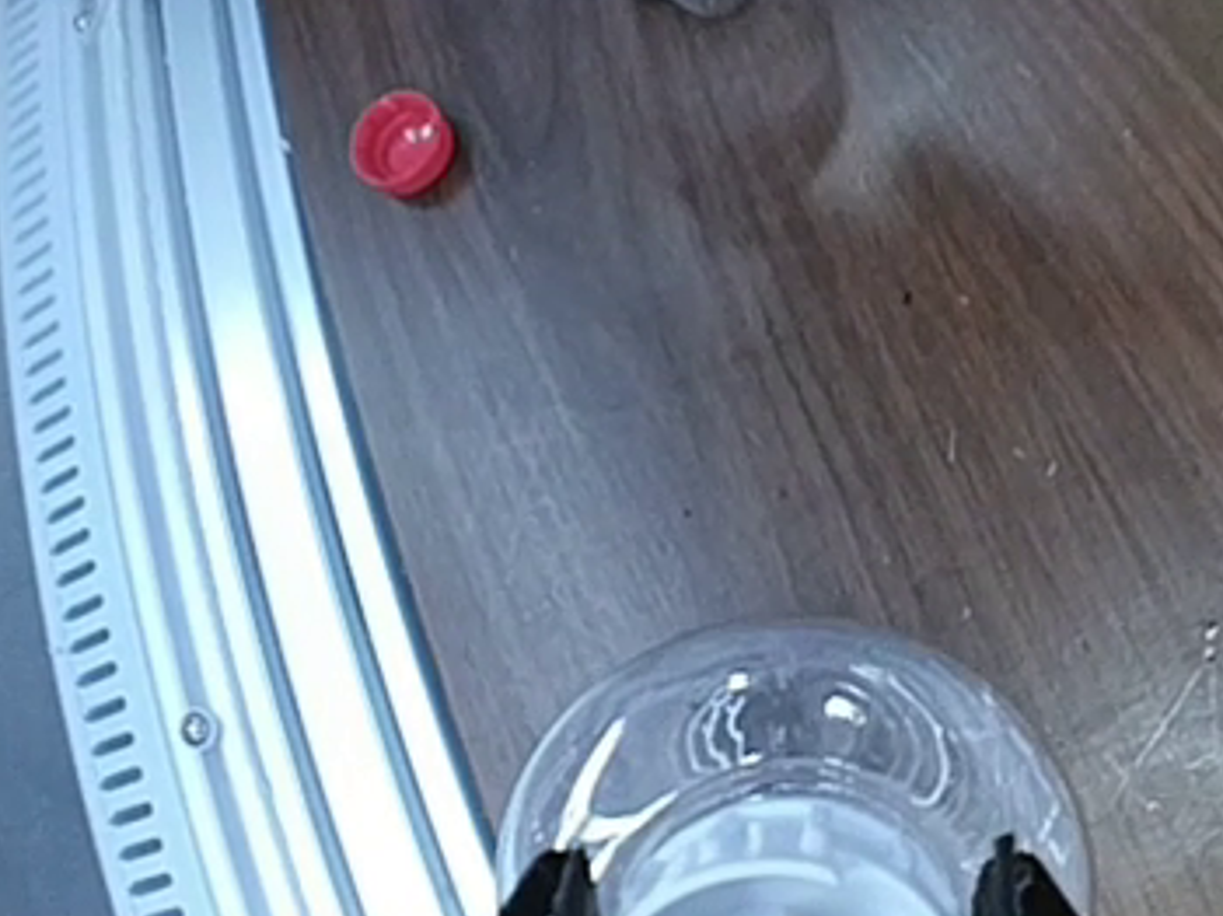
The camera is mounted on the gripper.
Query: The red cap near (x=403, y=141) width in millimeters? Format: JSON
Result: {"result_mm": 31}
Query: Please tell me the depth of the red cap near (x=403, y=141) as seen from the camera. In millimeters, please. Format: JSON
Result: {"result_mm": 345}
